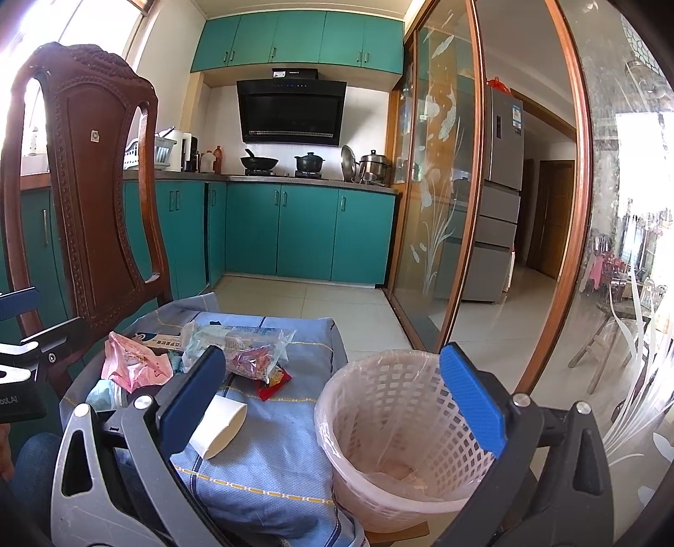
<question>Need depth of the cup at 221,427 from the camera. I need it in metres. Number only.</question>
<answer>0.24</answer>
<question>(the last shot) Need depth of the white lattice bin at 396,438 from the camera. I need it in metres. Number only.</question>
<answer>0.40</answer>
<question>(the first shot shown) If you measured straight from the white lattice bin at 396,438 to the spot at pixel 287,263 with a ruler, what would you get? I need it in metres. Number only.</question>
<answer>1.67</answer>
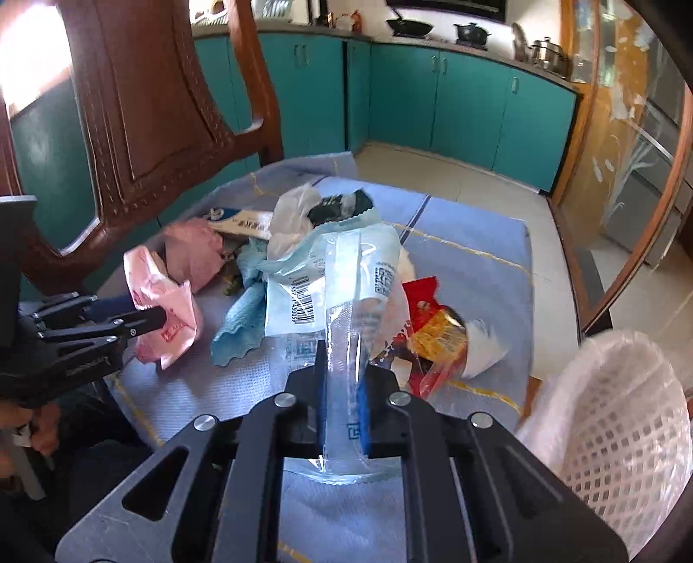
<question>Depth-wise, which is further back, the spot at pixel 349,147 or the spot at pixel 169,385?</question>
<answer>spot at pixel 349,147</answer>
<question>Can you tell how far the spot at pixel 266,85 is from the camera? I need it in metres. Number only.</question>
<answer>0.32</answer>
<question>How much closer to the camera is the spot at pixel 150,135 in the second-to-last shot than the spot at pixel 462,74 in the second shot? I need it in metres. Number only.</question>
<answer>0.63</answer>
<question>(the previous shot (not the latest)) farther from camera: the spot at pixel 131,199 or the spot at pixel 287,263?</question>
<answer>spot at pixel 287,263</answer>
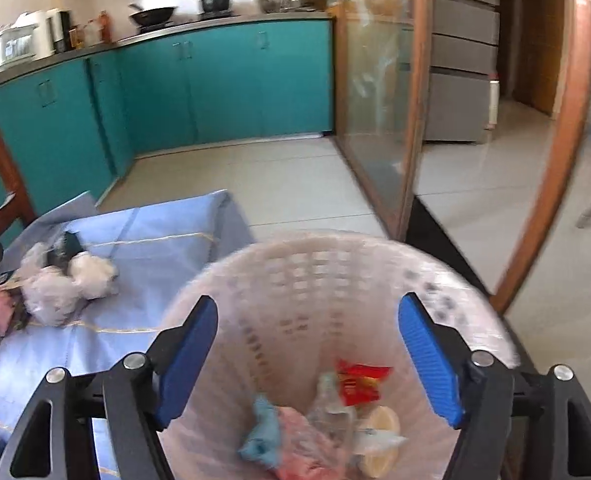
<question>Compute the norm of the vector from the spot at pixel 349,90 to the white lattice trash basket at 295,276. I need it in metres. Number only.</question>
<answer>1.35</answer>
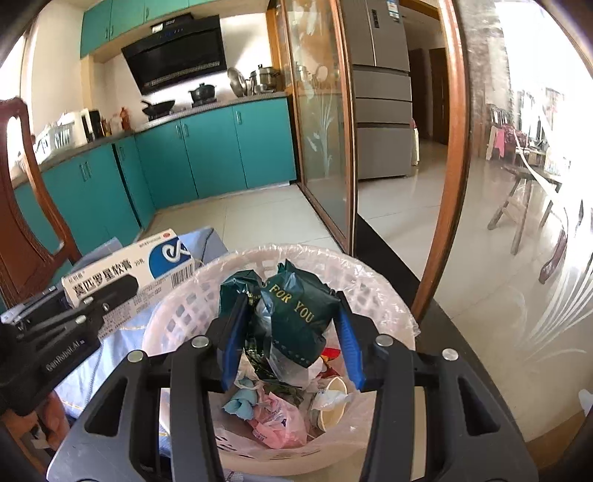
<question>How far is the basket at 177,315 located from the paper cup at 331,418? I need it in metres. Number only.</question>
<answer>0.25</answer>
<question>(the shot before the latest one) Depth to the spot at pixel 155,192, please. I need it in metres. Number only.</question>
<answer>1.42</answer>
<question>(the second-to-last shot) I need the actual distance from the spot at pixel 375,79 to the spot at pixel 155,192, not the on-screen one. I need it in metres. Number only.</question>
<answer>1.15</answer>
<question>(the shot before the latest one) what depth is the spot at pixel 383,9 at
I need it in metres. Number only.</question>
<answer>0.78</answer>
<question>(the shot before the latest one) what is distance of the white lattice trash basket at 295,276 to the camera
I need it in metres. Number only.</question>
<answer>0.32</answer>
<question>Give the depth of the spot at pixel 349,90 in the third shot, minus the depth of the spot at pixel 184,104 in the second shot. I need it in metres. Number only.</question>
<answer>1.16</answer>
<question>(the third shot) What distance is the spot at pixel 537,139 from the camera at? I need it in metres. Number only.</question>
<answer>2.01</answer>
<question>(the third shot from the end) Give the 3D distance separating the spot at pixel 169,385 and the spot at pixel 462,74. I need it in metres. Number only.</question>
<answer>1.74</answer>
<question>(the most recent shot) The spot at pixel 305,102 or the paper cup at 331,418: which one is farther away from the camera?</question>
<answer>spot at pixel 305,102</answer>
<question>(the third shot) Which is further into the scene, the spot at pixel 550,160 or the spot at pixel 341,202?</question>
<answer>spot at pixel 341,202</answer>
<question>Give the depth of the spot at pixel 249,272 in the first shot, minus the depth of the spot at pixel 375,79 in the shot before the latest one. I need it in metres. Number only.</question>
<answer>0.97</answer>
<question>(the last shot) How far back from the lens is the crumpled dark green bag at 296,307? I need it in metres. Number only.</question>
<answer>0.09</answer>
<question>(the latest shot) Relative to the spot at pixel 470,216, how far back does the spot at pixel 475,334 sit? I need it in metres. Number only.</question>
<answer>0.19</answer>
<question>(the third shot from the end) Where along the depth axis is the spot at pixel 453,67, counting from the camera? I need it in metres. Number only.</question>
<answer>1.05</answer>
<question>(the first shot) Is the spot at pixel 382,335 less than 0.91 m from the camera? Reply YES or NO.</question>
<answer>NO</answer>
